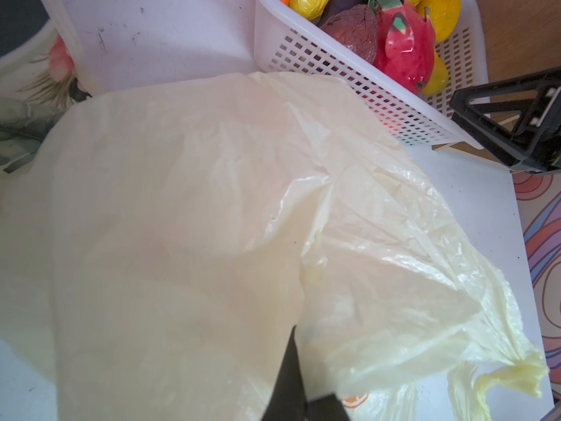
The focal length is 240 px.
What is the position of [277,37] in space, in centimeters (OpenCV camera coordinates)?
(-0.1, -15.0, 21.7)

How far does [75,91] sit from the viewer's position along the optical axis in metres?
0.191

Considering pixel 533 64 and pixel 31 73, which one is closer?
pixel 31 73

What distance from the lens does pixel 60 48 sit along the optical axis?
15.3 centimetres

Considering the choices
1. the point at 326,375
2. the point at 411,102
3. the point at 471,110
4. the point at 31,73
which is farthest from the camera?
the point at 411,102

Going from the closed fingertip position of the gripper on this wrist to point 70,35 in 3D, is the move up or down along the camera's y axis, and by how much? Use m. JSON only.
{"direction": "up", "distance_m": 0.148}

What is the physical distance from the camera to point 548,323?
50.1 centimetres

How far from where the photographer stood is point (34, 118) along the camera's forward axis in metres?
0.171

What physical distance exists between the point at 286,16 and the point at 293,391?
22.8 cm

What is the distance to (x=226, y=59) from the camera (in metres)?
0.268

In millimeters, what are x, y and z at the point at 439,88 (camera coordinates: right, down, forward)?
(250, -180, 344)

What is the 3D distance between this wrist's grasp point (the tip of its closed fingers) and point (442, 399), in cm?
38.2

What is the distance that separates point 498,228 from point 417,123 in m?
0.383

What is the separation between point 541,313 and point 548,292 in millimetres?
51

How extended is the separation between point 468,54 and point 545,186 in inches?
17.15

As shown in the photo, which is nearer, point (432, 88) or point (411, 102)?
point (411, 102)

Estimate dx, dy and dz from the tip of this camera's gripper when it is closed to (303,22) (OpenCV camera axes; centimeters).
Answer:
(1.1, -19.4, 9.6)

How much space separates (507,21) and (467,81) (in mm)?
85

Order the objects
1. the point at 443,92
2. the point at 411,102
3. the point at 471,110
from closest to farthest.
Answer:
the point at 471,110, the point at 411,102, the point at 443,92

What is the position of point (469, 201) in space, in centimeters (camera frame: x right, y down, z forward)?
(37.8, -1.7, 43.3)

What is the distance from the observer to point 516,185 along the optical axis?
0.571 metres

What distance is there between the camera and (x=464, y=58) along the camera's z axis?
0.344 metres

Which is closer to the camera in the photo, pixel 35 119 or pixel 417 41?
pixel 35 119

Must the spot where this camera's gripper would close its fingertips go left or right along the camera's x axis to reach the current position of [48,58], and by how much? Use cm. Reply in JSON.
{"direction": "left", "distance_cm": 14.2}

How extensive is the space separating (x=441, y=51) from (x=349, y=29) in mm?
260

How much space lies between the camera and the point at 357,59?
0.701 feet

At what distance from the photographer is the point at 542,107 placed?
16.4 centimetres
